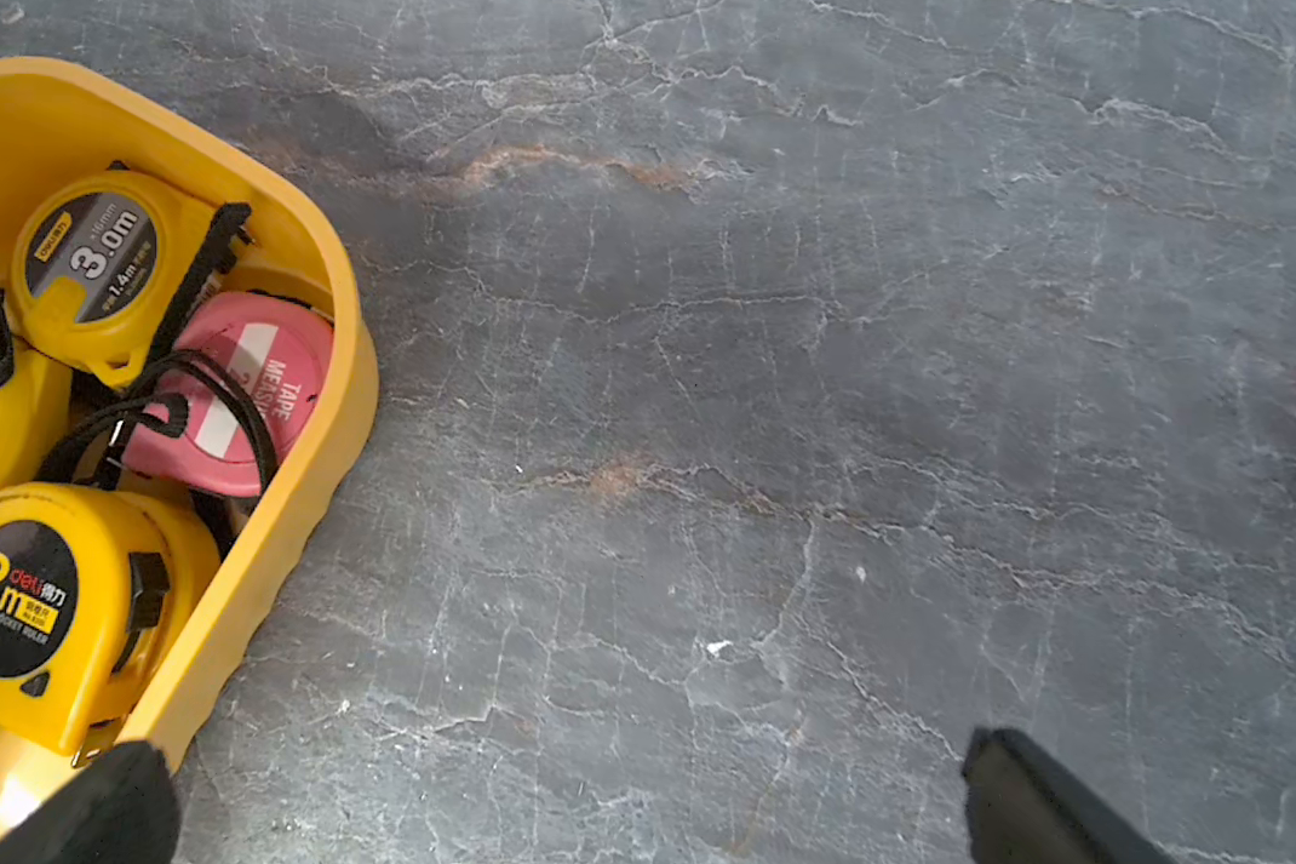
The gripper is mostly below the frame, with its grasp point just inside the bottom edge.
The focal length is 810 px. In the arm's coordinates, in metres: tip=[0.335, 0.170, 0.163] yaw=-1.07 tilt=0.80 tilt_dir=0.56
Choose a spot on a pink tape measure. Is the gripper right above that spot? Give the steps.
Pink tape measure: at (257, 337)
Going straight down, the gripper lands at: (593, 709)
Offset right in the image ≈ -0.104 m
Offset up in the image ≈ 0.099 m
Image right, in the arm's axes = (cos(yaw), sin(yaw)) = (cos(-1.07), sin(-1.07)) = (0.480, -0.877)
Image up, in the arm's axes = (-sin(yaw), cos(yaw)) = (0.877, 0.480)
Move = offset right × image right + offset up × image up = -0.104 × (0.480, -0.877) + 0.099 × (0.877, 0.480) = (0.037, 0.139) m
Target = tip + move = (0.335, 0.170) + (0.037, 0.139) = (0.372, 0.309) m
Distance to move = √(0.037² + 0.139²) = 0.144 m
Lined up (within 0.02 m)? 0.144 ≥ 0.02, so no
